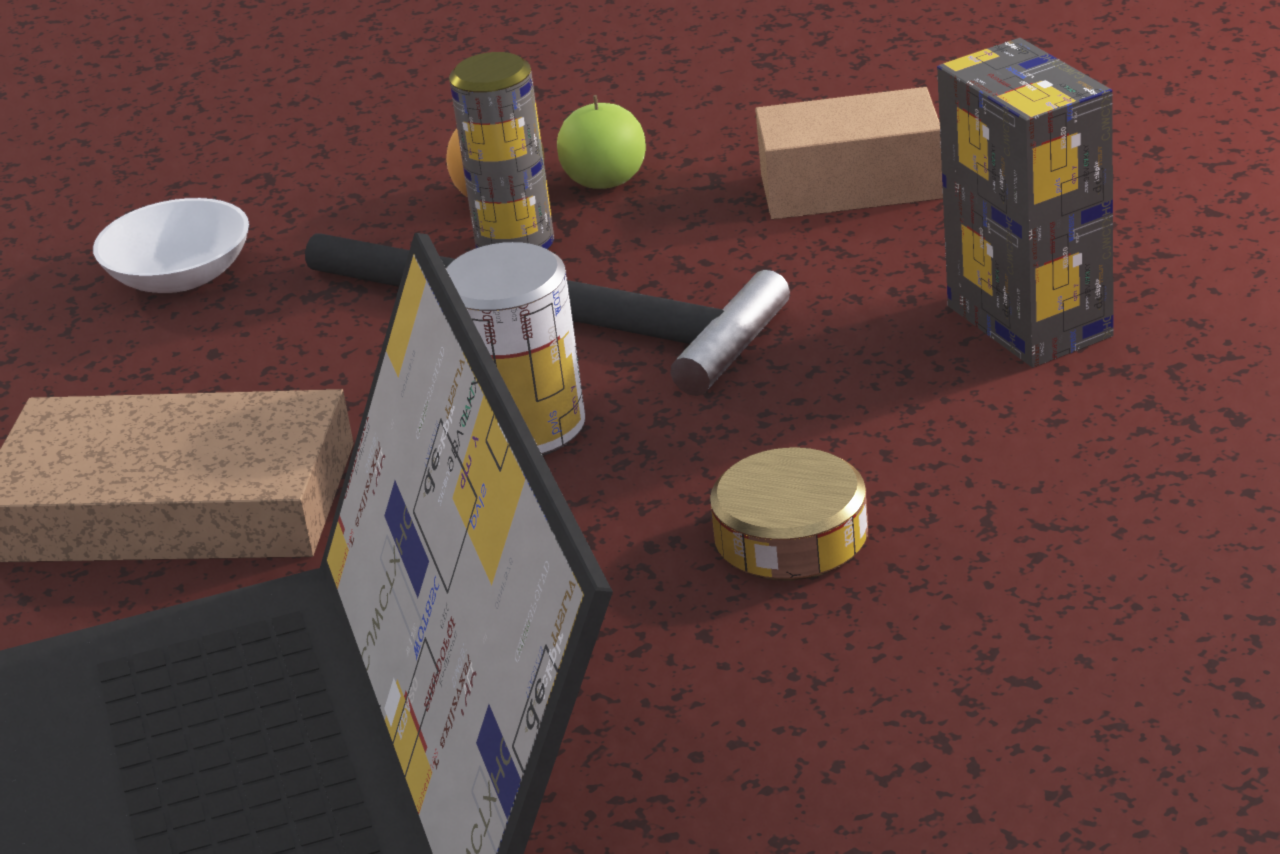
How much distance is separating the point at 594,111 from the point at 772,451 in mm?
417

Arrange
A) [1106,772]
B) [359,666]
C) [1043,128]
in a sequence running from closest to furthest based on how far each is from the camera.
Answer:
[1106,772]
[359,666]
[1043,128]

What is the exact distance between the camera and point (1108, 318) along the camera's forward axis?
62.29 inches

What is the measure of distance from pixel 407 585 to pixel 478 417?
115 millimetres

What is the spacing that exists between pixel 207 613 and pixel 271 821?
0.185 m

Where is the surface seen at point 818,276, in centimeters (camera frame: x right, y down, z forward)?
(11.5, -9.7, 168.9)

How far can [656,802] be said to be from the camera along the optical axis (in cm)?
128.0

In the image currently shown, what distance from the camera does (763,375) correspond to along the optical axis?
1596mm

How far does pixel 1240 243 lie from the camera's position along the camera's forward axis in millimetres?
1669

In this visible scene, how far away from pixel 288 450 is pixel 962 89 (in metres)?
0.445

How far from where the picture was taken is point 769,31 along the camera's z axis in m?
2.006

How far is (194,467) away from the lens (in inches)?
59.06

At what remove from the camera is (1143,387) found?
154.2 centimetres

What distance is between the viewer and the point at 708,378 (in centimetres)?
157.1

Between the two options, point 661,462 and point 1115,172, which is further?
point 1115,172

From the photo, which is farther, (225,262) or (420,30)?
(420,30)

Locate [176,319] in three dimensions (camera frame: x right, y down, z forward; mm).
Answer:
(-306, -71, 1728)
